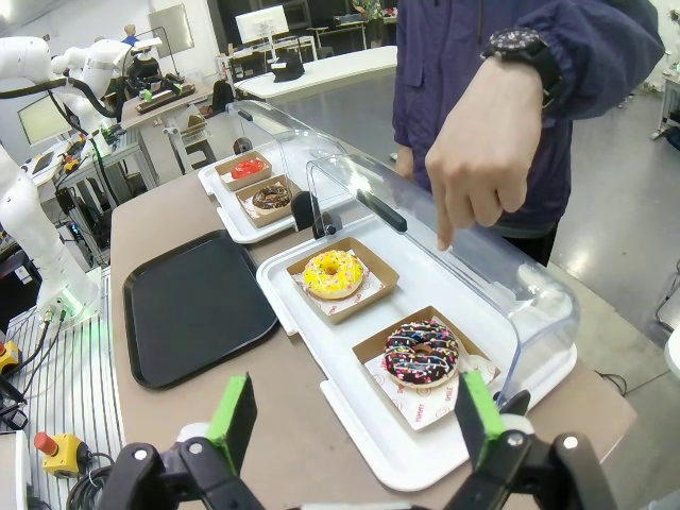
[request] Judging by the image, how wide do you think the yellow donut at pixel (334, 273) is (mm)? Digits only.
[reply] 92
[request] Quick one: is the sprinkled chocolate donut at pixel (421, 351) under 200 millimetres wide? Return a boolean.
[reply] True
[request] Please identify which of the sprinkled chocolate donut at pixel (421, 351) and the yellow donut at pixel (334, 273) is nearest the camera.
[reply] sprinkled chocolate donut
[request] checking depth order, the white display tray at pixel (407, 459) or the black tray at pixel (197, 307) nearer the camera?
[reply] white display tray
